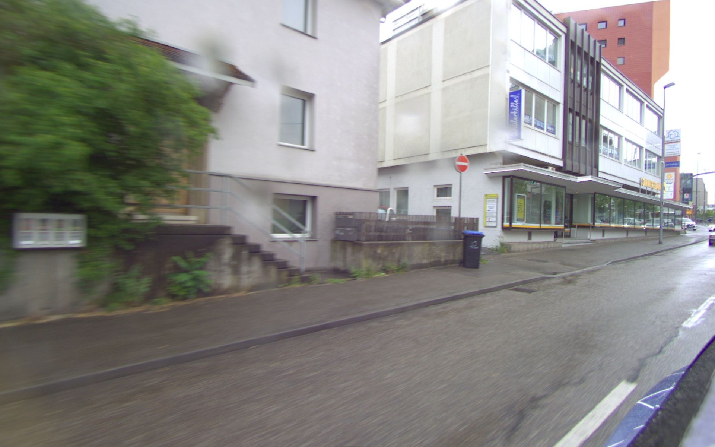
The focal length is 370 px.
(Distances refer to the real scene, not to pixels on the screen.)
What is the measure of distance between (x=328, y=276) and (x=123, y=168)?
5.48m

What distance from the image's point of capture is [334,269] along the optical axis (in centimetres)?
982

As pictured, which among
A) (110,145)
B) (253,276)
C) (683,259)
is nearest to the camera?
(110,145)

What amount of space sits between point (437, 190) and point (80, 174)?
20840 millimetres

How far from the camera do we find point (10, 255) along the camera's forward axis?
4.86 metres

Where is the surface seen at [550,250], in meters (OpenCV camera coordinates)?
(8.65, 1.30, 16.18)

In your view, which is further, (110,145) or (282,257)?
(282,257)

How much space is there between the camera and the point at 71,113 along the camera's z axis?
437 cm

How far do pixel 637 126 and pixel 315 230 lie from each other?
91.5 feet

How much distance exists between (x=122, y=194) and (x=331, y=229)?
5328mm

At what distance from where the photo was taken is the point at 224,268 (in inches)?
266

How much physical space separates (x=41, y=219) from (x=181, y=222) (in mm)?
2712

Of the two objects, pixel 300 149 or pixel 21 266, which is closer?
pixel 21 266

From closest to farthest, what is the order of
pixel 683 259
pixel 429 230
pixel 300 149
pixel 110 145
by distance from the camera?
pixel 110 145 → pixel 300 149 → pixel 429 230 → pixel 683 259

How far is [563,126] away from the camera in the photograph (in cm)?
1895

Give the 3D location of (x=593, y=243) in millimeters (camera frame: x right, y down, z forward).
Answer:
(13635, 1300, 20904)

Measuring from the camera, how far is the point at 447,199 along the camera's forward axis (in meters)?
18.2

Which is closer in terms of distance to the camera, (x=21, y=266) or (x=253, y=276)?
(x=21, y=266)

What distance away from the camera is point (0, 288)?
481 centimetres

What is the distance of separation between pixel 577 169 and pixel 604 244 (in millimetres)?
4360

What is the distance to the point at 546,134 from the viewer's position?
17.7 meters

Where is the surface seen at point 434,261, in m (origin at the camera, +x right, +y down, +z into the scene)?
(2.33, 1.16, 10.63)

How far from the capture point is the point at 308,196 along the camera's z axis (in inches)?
391
